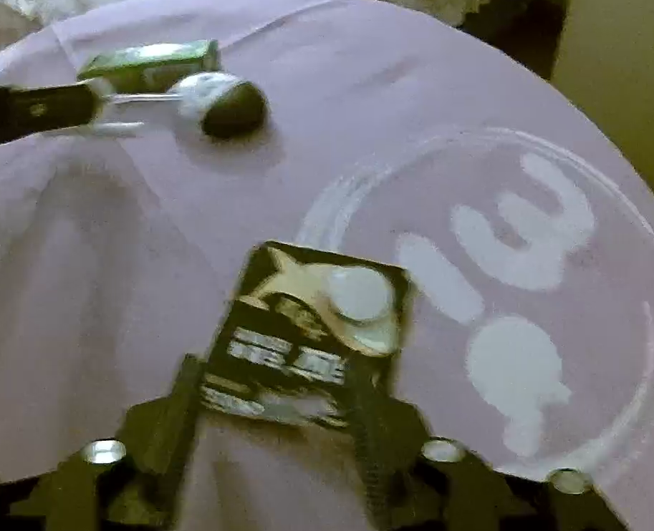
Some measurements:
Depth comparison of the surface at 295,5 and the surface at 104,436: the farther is the surface at 295,5.
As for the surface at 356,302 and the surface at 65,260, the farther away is the surface at 65,260.
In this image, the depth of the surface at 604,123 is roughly 56 cm.
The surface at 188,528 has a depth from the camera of 11 cm.
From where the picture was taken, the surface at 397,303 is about 14 cm away.
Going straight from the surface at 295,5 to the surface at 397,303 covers 23 cm.
